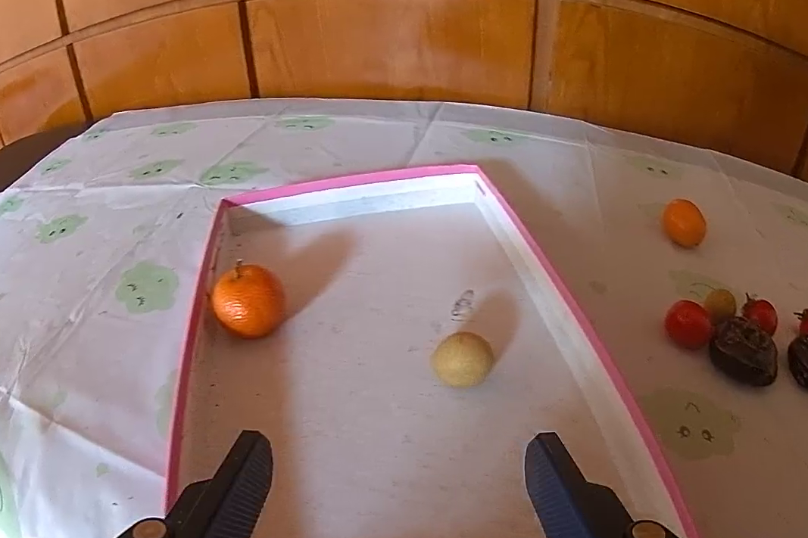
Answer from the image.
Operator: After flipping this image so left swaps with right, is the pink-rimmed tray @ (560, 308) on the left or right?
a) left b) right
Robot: a
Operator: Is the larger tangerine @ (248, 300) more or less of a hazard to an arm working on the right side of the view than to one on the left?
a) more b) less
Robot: b
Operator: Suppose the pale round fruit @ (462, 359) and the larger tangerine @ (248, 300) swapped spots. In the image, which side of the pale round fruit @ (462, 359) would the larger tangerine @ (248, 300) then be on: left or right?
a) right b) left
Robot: a
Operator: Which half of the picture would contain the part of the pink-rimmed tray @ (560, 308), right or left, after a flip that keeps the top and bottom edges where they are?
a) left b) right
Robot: a
